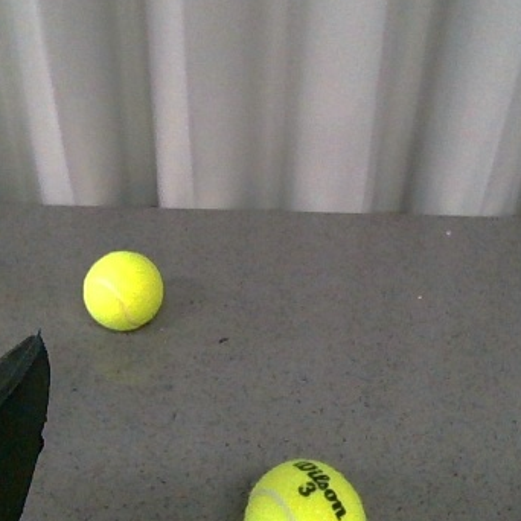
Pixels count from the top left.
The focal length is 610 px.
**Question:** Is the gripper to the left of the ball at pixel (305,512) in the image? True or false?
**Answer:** True.

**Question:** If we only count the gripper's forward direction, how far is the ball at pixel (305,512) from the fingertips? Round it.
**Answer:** 13 cm.

